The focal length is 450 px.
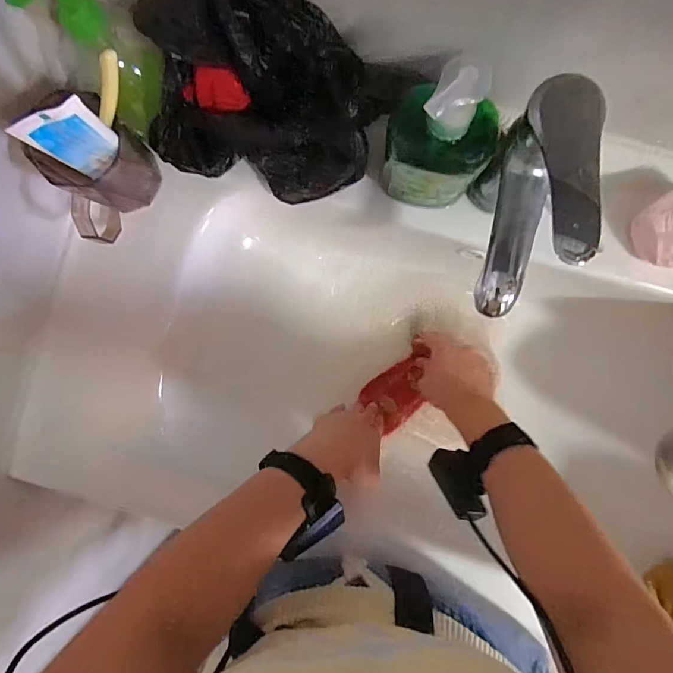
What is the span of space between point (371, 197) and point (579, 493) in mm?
409

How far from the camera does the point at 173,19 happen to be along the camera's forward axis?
0.36m

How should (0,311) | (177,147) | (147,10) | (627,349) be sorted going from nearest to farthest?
1. (147,10)
2. (0,311)
3. (177,147)
4. (627,349)

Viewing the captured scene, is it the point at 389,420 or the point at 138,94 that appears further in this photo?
the point at 389,420

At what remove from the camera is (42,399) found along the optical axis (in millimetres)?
451

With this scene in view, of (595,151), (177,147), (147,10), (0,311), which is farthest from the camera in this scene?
(177,147)

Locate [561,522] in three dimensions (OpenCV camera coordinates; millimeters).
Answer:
(166, 137, 338)

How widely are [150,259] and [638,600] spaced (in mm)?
490

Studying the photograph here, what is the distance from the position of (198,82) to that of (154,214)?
0.14m

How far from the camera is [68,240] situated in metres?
0.44

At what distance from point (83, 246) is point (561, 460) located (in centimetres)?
57.9

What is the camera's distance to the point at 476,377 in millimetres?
488

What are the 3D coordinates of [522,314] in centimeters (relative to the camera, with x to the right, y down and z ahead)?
(22.9, -2.7, 56.1)

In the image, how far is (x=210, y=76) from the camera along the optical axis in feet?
1.28

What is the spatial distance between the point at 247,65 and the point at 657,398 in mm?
508

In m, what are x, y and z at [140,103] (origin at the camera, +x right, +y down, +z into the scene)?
(-0.178, -0.211, 0.401)

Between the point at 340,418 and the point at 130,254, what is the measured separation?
280mm

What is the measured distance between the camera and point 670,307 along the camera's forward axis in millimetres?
463

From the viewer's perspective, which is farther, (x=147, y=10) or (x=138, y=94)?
(x=138, y=94)

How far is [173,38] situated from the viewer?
36.7cm

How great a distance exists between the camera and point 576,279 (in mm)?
524

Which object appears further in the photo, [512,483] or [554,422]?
[554,422]

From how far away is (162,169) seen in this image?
1.458 ft
